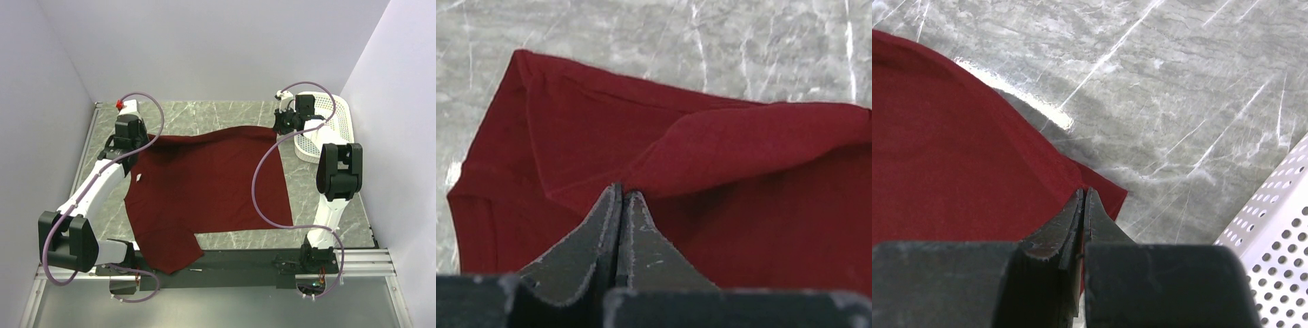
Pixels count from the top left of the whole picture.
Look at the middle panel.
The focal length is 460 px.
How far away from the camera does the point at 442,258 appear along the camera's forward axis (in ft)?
1.011

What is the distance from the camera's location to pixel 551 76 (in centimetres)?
32.9

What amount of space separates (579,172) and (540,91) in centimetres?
6.7

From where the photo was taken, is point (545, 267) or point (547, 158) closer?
point (545, 267)

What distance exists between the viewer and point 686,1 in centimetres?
35.9

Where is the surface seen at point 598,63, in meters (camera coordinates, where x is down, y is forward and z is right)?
(-0.076, 0.342, -0.042)

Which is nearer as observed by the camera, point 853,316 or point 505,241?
point 853,316

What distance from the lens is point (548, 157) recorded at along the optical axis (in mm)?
315

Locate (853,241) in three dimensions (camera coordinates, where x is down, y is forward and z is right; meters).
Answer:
(0.057, 0.344, 0.147)

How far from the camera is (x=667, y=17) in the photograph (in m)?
0.355

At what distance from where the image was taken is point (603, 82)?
13.08 inches

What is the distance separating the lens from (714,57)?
35.6cm

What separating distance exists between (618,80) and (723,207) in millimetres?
118

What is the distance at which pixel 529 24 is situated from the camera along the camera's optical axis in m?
0.339

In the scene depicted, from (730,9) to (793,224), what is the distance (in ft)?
0.568

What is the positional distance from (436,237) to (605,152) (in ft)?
0.418

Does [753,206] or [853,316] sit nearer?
[853,316]
